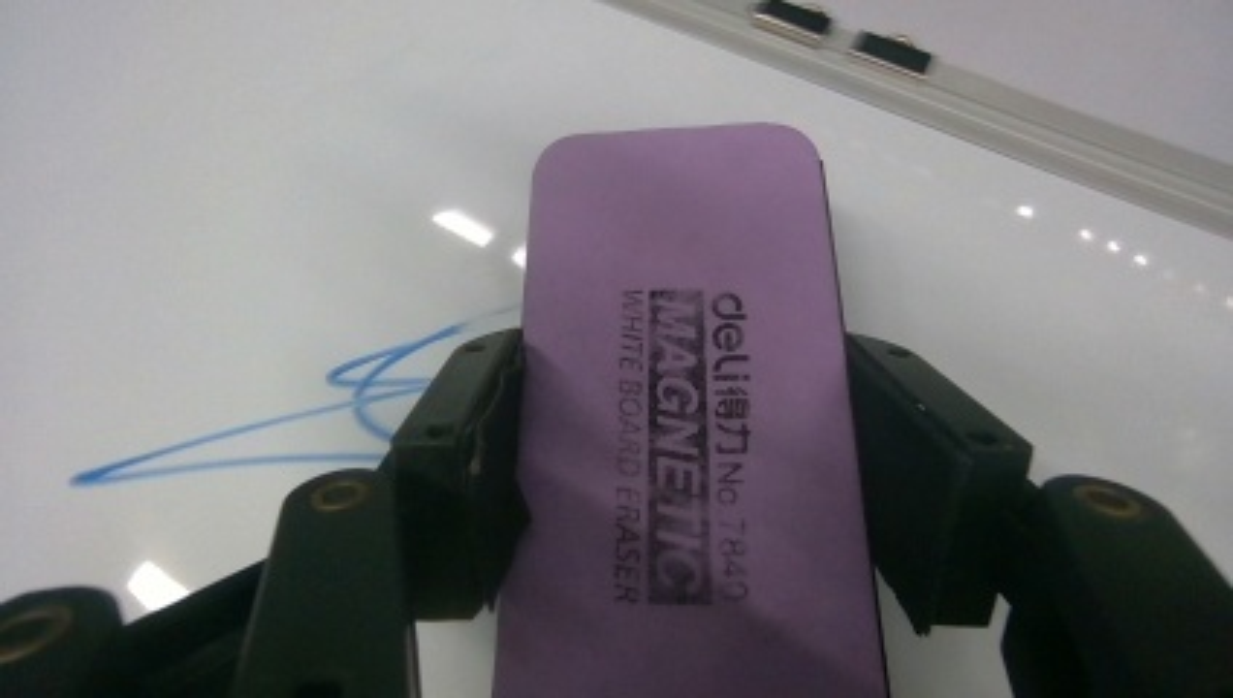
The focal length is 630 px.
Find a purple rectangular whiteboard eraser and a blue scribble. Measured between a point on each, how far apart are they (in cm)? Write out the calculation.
Purple rectangular whiteboard eraser: pixel (687, 591), depth ≈ 7.6 cm
Blue scribble: pixel (362, 376), depth ≈ 12.8 cm
Difference in the image plane ≈ 6.5 cm
Depth difference = 12.8 - 7.6 = 5.2 cm
Total distance = sqrt(difference in the image plane^2 + depth difference^2) = sqrt(6.5^2 + 5.2^2) = 8.3 cm
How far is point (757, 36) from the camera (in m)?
0.154
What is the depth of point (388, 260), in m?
0.138
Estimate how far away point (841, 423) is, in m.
0.081
